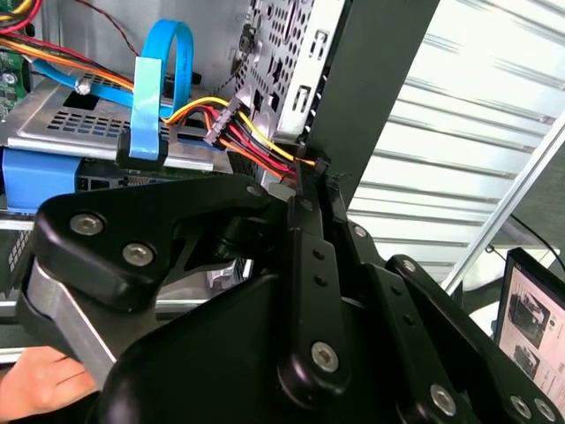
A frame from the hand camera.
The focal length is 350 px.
Compared with the spot at (362, 34), is the spot at (44, 252) closer to the camera?
Yes

How far from the spot at (474, 121) is the spot at (362, 34)? (in cm)
32.1 centimeters

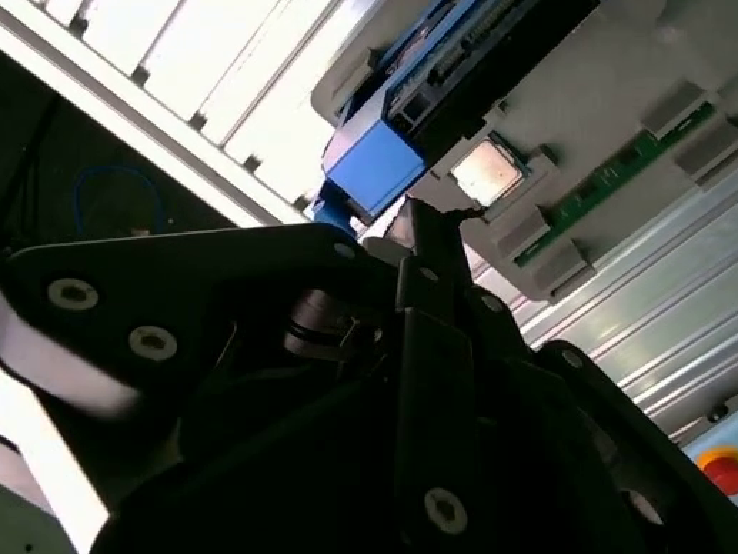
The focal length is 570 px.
Compared with the spot at (663, 411), is the spot at (314, 32) closer to the camera?
Yes

How far from the spot at (184, 12) is the green memory stick @ (611, 174)? (in cm)
25.6 centimeters

